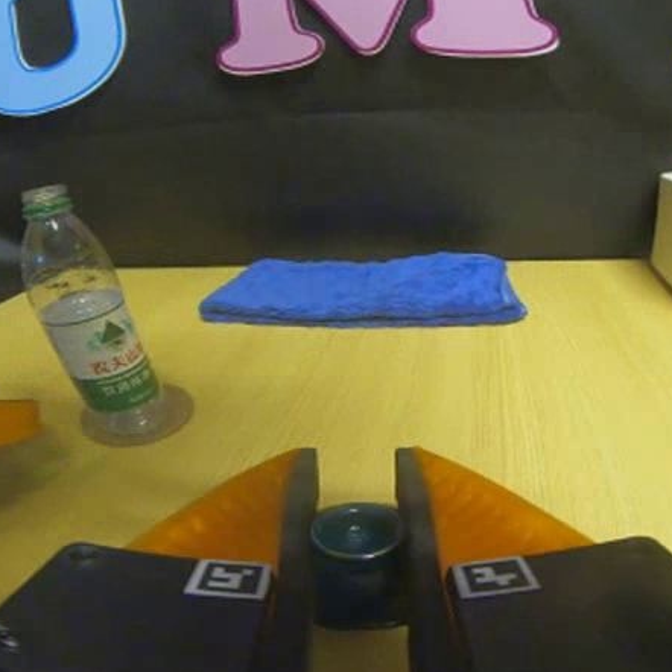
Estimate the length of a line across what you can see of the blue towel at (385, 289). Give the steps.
Real size: about 35.5 cm
Opposite edges: (211, 294), (511, 287)
Size in the image = sqrt((511 - 211)^2 + (294 - 287)^2) = 300 px
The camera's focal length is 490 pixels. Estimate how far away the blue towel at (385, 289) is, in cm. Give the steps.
Distance = focal length * real size / size in the image = 490 * 35.5 / 300 = 58.0 cm
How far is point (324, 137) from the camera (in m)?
0.579
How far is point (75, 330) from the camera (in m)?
0.286
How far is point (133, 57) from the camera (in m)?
0.532
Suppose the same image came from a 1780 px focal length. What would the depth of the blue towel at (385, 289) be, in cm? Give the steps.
Distance = focal length * real size / size in the image = 1780 * 35.5 / 300 = 210.6 cm
